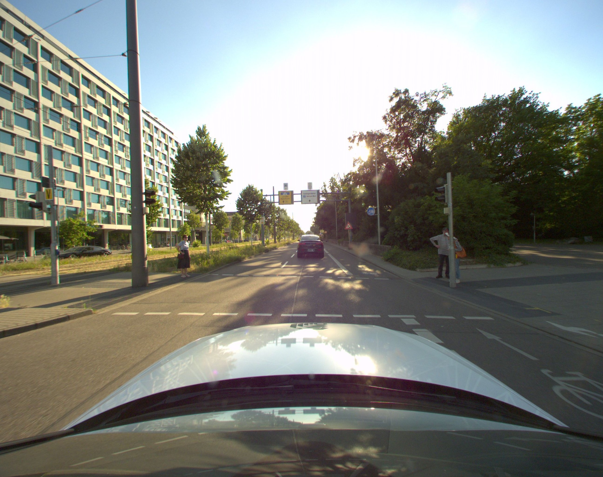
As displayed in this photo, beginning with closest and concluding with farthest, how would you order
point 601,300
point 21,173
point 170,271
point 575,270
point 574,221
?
point 601,300, point 575,270, point 170,271, point 574,221, point 21,173

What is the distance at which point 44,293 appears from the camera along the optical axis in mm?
6268

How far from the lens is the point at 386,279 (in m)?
8.49

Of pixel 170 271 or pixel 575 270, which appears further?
pixel 170 271

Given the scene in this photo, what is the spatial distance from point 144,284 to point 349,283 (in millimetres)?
6614

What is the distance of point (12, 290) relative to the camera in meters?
6.70

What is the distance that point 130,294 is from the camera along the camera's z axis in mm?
6337

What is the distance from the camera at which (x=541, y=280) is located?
690 centimetres

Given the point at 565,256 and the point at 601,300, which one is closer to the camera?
the point at 601,300

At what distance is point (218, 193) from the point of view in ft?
46.1

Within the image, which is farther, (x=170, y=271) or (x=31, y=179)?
(x=31, y=179)

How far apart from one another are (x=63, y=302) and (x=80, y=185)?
46168 millimetres

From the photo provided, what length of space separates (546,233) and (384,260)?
141ft

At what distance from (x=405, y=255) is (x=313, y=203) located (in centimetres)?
1790

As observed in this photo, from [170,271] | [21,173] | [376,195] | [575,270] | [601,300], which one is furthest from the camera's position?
[21,173]

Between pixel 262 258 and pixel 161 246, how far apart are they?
171ft

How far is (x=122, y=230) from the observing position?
47636mm

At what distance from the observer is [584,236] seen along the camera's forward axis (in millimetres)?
22214

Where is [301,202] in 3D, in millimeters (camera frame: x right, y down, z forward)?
(-467, -4281, 27895)

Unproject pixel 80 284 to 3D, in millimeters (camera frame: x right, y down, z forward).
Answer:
(-7508, 1567, 7514)

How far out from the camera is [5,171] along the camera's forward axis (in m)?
28.2

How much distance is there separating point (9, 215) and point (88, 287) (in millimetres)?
37360

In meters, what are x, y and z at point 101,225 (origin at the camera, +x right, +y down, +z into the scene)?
(-36.84, -2.10, 40.76)
